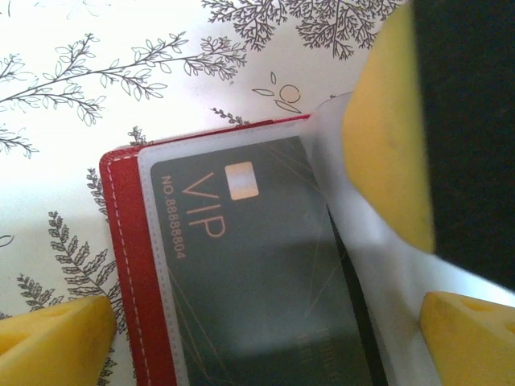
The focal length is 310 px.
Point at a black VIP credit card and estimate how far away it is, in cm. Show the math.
Position in the image: (261, 299)
Endpoints: (172, 291), (340, 258)
Size in pixels = √((340 - 172)² + (291 - 258)²) = 171 px
True size ≈ 5.0 cm
Depth = focal length · true size / size in pixels = 310 · 5.0 / 171 = 9.1 cm
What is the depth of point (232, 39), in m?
0.116
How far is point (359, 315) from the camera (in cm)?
9.4
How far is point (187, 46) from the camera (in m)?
0.114
